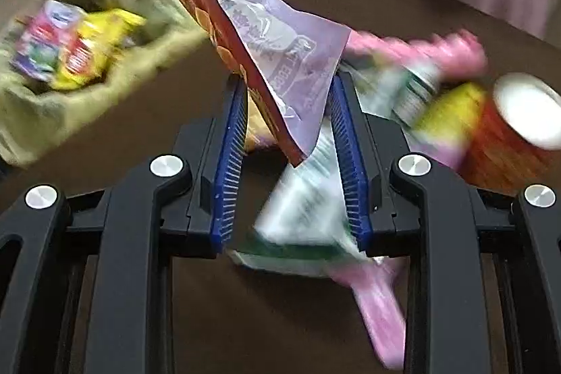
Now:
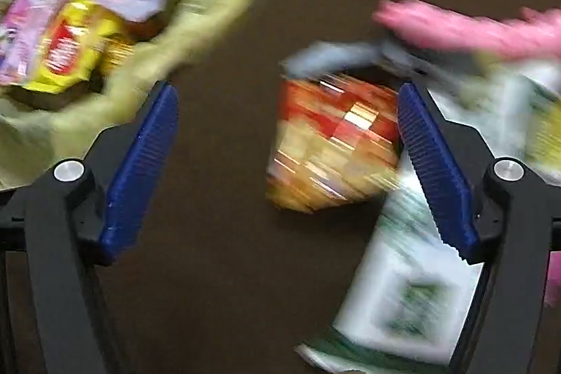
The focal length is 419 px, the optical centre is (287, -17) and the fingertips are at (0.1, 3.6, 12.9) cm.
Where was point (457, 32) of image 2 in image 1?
[367, 46]
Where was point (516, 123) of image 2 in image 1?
[395, 101]
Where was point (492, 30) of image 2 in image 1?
[395, 46]
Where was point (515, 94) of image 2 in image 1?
[394, 80]
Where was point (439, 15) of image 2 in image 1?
[359, 36]
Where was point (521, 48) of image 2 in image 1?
[420, 60]
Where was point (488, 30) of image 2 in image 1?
[392, 45]
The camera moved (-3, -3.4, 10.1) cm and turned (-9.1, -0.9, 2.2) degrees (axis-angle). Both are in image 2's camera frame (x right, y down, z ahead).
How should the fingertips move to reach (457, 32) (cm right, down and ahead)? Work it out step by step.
In image 1: (367, 46)
Lens distortion: too large to triangulate
Depth: about 23.6 cm
Right of the camera: about 10.2 cm
Down from the camera: about 3.0 cm
From the fingertips = (right, down, depth) - fingertips = (10.2, 3.0, 23.6) - (0.1, 3.6, 12.9) = (10.1, -0.6, 10.7) cm
Between the fingers? no
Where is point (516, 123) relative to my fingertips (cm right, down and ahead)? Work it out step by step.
In image 1: (395, 101)
Lens distortion: too large to triangulate
Depth: about 15.8 cm
Right of the camera: about 10.1 cm
Down from the camera: about 6.2 cm
From the fingertips = (right, down, depth) - fingertips = (10.1, 6.2, 15.8) - (0.1, 3.6, 12.9) = (10.0, 2.6, 2.9) cm
Between the fingers? no
